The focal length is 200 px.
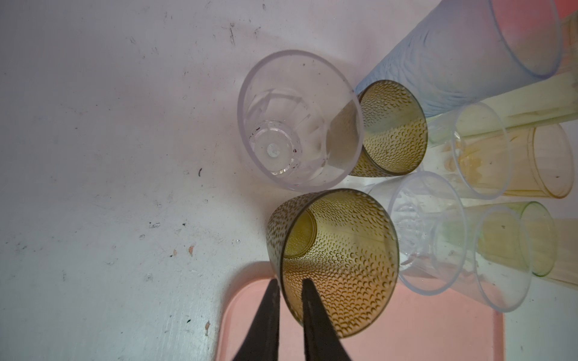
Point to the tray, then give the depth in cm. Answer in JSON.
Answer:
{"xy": [438, 328], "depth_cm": 25.6}

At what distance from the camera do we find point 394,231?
125mm

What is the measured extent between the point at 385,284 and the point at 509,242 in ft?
0.629

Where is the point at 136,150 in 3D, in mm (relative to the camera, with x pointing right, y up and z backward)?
(-129, 21, -170)

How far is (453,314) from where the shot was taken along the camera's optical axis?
0.266 m

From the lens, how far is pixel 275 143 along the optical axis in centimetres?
21.0

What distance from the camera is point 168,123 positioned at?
180mm

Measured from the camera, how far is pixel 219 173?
19.0cm

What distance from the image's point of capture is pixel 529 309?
32.6 cm

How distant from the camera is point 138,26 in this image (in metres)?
0.179

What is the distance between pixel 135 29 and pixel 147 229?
163mm

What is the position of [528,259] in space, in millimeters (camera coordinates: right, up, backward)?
(227, -74, -194)

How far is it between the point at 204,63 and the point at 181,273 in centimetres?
18.0

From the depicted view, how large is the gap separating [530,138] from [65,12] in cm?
43.9

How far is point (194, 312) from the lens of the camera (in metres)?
0.172

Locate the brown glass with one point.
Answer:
(338,250)

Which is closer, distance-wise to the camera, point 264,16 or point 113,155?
point 113,155

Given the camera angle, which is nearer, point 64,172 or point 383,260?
point 383,260

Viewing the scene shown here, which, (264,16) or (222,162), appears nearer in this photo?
(222,162)

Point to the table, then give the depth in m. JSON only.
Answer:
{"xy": [93, 156], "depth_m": 0.160}
